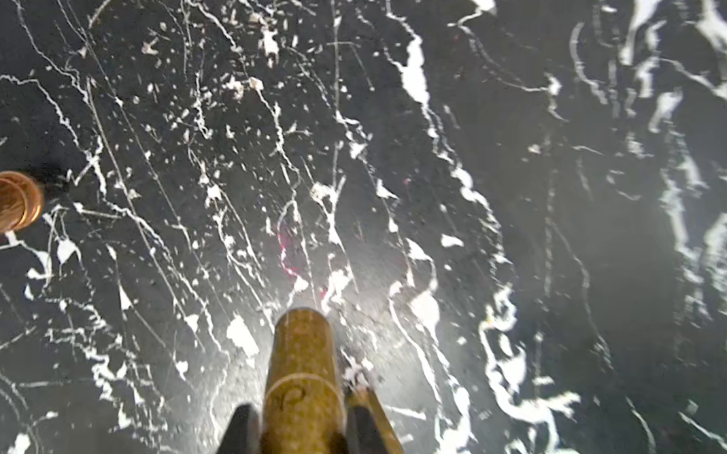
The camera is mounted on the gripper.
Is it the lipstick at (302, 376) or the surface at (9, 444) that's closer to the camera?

The lipstick at (302, 376)

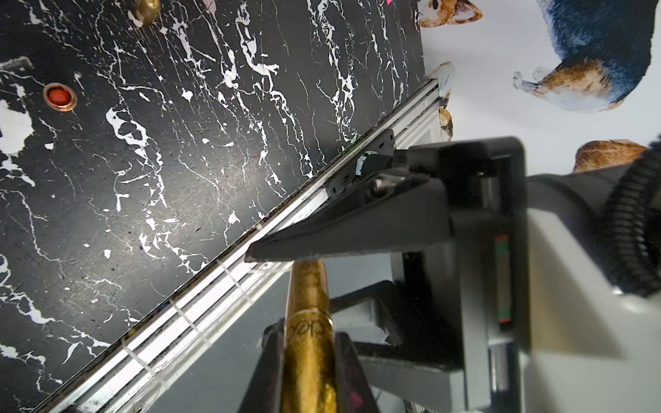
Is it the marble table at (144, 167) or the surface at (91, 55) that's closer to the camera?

The surface at (91, 55)

